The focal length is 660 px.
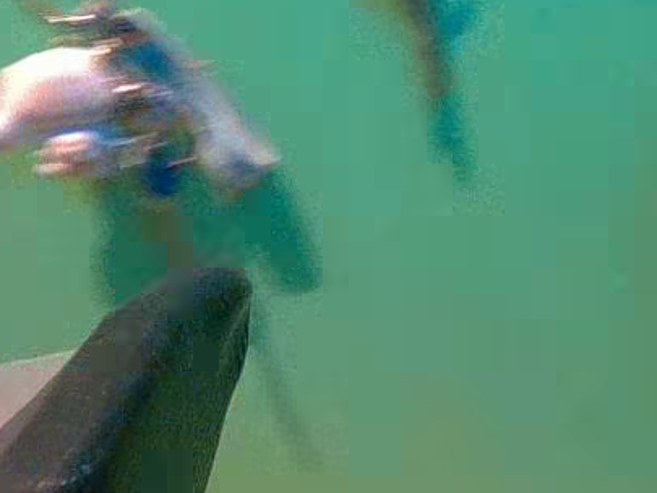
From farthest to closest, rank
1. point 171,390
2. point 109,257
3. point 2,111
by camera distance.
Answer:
point 109,257
point 2,111
point 171,390

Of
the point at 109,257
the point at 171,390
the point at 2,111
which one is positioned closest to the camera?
the point at 171,390

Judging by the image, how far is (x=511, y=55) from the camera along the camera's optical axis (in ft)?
0.61

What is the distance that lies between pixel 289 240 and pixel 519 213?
0.246 ft

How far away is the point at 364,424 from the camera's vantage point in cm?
25.3

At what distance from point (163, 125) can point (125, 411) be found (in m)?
0.13

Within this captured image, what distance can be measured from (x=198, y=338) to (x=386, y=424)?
7.18 inches

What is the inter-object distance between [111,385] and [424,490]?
225 millimetres

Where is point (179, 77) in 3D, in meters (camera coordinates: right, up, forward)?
(-0.040, 0.046, 0.185)

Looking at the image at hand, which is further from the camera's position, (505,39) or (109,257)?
(109,257)

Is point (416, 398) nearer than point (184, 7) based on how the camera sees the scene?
No

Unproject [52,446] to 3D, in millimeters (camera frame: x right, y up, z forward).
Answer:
(-25, -18, 64)

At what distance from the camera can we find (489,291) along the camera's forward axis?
22.3 cm

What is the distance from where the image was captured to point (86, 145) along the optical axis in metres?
0.18

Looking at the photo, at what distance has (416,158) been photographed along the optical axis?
0.662 feet

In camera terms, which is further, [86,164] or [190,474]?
[86,164]

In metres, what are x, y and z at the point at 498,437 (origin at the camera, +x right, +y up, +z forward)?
(0.066, -0.074, 0.253)

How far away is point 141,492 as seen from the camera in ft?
0.23

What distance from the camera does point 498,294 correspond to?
8.78 inches

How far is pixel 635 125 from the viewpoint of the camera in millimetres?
192

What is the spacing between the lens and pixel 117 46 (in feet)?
0.59

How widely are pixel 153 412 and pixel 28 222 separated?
16.5cm

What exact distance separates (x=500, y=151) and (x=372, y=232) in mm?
48
